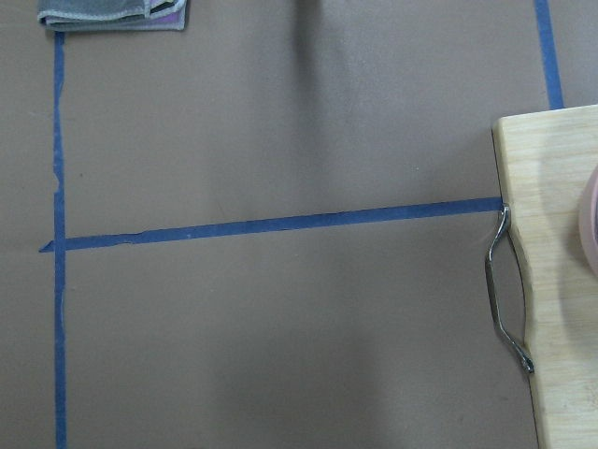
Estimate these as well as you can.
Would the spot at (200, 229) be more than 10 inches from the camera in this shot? Yes
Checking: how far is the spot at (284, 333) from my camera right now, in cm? It's about 33.2 centimetres away.
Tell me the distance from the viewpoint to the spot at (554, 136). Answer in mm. 304 millimetres.
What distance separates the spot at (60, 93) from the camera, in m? Maybe 0.379 metres.
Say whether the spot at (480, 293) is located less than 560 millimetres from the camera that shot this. Yes
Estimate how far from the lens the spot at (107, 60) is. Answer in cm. It's roughly 37.7 centimetres from the lens.
